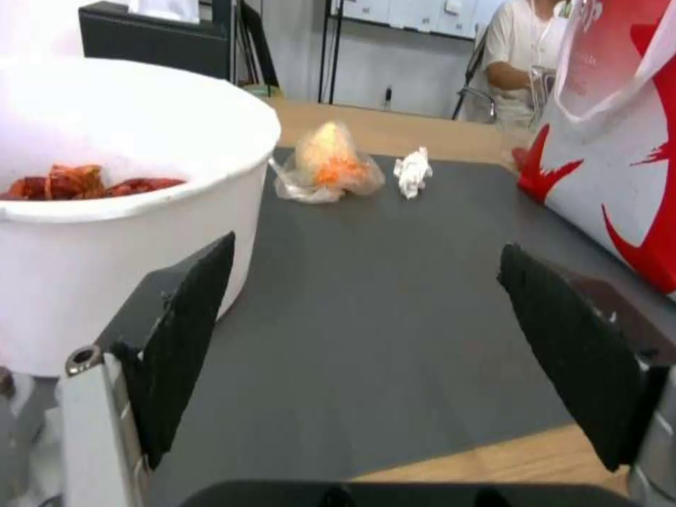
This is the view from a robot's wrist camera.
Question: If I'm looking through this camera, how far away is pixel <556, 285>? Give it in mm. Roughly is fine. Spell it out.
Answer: Ninety-eight millimetres.

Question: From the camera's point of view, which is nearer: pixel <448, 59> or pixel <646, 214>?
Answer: Pixel <646, 214>.

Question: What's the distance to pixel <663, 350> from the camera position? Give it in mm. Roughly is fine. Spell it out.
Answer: Seventy-five millimetres.

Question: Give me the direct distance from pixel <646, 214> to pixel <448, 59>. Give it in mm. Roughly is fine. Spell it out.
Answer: Three thousand two hundred eighty-one millimetres.

